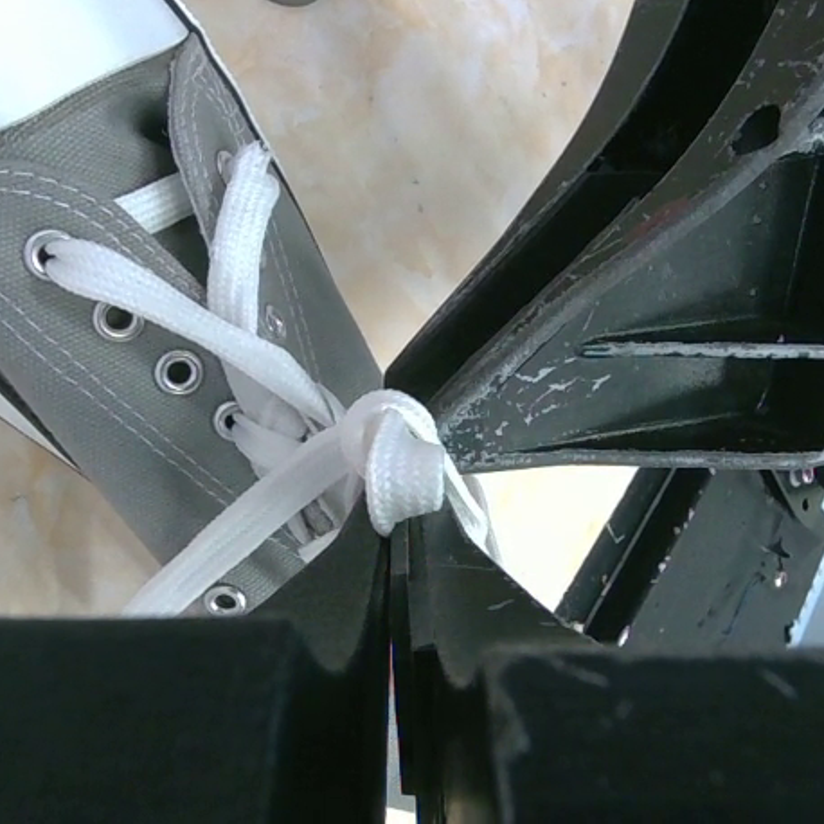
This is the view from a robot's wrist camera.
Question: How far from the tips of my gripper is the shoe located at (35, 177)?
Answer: approximately 8.7 centimeters

